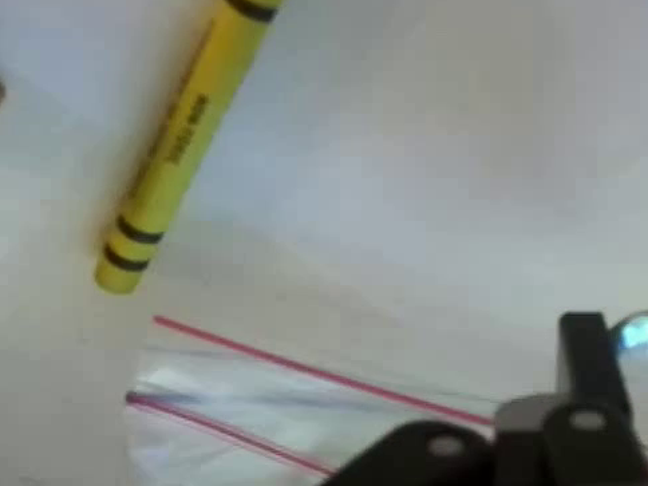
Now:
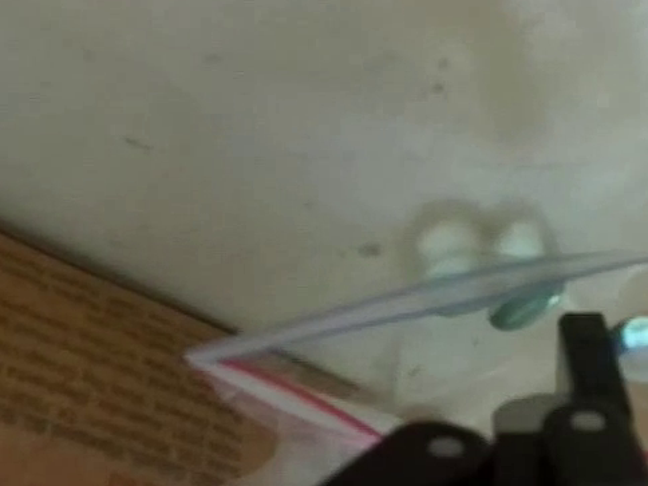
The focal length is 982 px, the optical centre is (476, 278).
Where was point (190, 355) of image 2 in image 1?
out of view
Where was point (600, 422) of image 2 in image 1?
on the gripper
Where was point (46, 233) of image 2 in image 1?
out of view
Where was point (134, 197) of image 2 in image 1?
out of view
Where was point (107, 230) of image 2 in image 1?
out of view
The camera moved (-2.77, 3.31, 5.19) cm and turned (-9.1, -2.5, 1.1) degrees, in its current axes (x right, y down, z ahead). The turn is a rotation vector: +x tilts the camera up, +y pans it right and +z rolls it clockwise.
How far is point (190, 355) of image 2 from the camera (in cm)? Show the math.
Same point in image 1: out of view, so can't triangulate
Estimated depth ≈ 18.1 cm
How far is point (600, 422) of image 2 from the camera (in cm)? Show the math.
Same point in image 1: it moves with the camera, so can't triangulate
Estimated depth ≈ 12.7 cm
